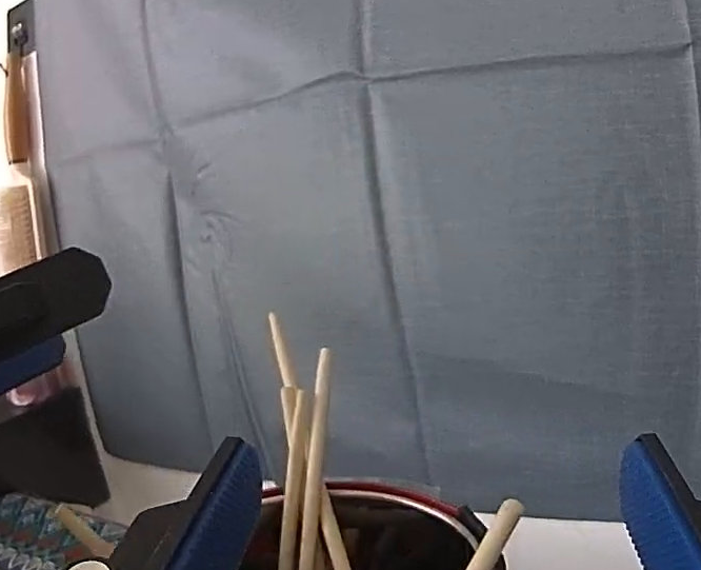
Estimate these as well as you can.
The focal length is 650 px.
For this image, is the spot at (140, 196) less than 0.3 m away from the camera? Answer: no
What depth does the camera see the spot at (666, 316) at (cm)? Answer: 35.0
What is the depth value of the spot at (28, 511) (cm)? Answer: 51.8
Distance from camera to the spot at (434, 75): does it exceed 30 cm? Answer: yes
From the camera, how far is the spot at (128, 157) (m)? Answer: 0.540
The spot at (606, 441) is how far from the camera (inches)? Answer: 15.2
